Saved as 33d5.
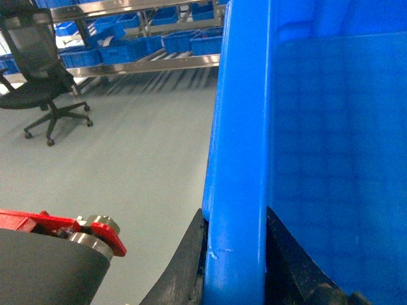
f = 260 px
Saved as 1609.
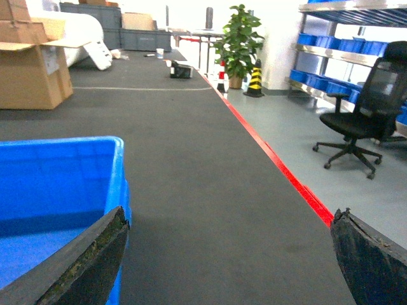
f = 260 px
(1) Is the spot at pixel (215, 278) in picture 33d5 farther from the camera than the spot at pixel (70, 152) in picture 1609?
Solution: No.
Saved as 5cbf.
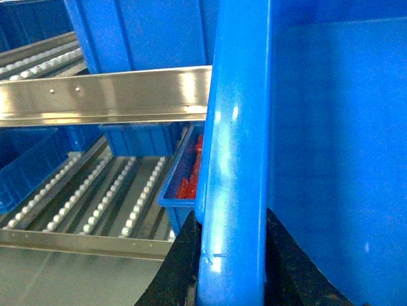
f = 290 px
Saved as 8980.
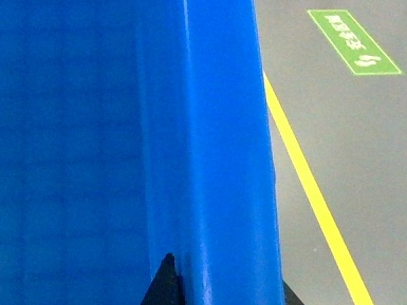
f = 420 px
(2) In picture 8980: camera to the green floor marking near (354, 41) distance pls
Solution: 2405 mm.
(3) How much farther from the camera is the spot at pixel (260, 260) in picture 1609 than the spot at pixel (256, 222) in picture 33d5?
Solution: 381 mm.
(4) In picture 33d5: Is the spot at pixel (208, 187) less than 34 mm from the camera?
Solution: No.
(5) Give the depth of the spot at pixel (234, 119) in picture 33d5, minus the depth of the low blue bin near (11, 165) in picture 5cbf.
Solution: -1047 mm.
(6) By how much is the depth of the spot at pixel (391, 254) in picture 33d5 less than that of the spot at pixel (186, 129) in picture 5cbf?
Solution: 826 mm.
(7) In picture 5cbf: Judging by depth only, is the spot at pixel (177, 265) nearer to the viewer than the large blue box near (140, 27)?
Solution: Yes.
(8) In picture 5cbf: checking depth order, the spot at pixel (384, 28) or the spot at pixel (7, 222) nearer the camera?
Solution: The spot at pixel (384, 28).
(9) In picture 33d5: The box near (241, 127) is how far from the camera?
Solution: 78 mm.
